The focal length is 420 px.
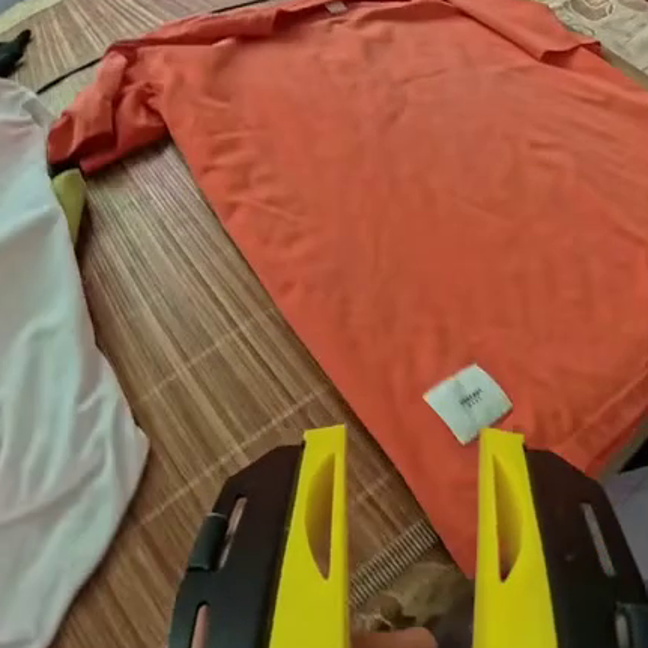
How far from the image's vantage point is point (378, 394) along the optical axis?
269 mm

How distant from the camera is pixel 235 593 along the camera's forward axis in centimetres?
6.9

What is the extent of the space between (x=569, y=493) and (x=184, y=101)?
1.729 feet

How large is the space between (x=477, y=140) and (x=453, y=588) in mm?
404

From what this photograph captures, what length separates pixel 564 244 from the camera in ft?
1.069

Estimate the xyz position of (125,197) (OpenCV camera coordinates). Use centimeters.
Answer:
(-19.0, -12.7, 39.3)

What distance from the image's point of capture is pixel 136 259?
0.349 m

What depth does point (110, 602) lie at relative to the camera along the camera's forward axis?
214mm

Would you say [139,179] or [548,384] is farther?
[139,179]

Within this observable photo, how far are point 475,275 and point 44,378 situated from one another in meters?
0.317

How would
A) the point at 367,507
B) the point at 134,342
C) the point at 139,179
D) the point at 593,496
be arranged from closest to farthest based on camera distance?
the point at 593,496, the point at 367,507, the point at 134,342, the point at 139,179

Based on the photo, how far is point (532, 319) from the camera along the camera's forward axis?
0.289m

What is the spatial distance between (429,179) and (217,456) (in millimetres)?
288

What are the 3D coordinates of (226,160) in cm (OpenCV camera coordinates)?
(-9.4, -15.7, 39.8)

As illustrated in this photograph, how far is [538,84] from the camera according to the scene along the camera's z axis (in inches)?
18.71

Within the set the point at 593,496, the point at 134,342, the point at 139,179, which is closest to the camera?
the point at 593,496

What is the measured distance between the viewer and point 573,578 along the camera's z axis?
0.060 m

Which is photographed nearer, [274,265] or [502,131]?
[274,265]

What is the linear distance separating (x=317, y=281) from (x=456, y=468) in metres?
0.165

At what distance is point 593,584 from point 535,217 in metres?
0.347

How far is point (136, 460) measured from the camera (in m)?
0.253

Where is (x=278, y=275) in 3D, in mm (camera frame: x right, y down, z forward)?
(-34, -36, 322)

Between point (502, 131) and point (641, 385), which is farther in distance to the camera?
point (502, 131)
